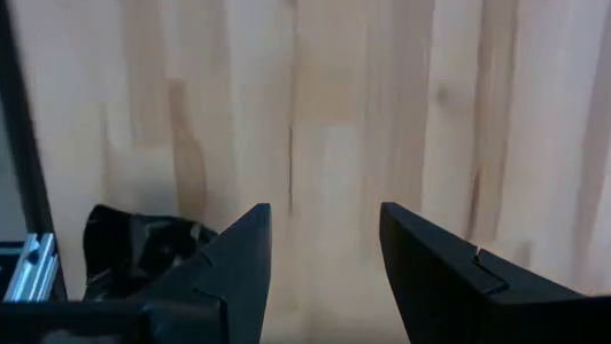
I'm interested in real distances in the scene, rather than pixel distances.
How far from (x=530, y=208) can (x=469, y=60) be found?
0.388 ft

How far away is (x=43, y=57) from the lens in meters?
0.246

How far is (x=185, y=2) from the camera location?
0.238 meters

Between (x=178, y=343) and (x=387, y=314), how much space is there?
28.4cm

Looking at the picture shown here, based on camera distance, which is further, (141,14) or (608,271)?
(608,271)

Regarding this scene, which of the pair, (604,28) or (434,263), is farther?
(604,28)

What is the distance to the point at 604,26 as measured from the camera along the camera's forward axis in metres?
0.242

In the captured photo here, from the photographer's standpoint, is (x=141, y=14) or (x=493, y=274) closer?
(x=493, y=274)

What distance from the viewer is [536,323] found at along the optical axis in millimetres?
49

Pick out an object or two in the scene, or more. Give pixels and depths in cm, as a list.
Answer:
- small glossy dark mini plate (140, 247): 26.1 cm

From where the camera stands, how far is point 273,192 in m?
0.272

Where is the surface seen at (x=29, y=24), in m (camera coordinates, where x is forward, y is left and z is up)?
(0.240, 0.184, 0.098)

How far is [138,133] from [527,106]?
271 mm

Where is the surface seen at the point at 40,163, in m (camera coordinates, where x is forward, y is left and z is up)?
(0.265, 0.192, 0.006)

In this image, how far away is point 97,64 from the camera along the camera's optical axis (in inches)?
9.75

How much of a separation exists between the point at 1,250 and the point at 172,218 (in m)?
0.140

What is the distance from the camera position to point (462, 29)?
0.797 feet

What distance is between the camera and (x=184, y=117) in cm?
25.8
